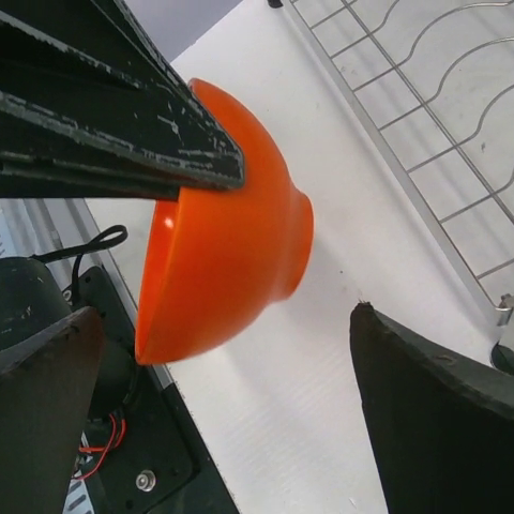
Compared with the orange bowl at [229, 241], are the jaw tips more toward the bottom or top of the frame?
Bottom.

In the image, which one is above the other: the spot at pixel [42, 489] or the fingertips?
The fingertips.

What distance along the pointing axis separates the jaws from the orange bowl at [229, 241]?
Roughly 0.5 in.

